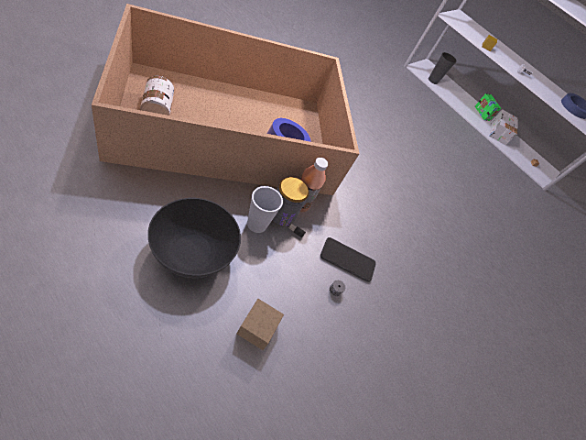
Operator: What depth does the camera see the can near <157, 95> at, in m?
Robot: 0.973
Operator: What depth does the camera see the box near <260, 324> at, in m?
Robot: 0.752
Operator: What depth does the camera see the spot at pixel <195, 251> at, in m?
Robot: 0.844
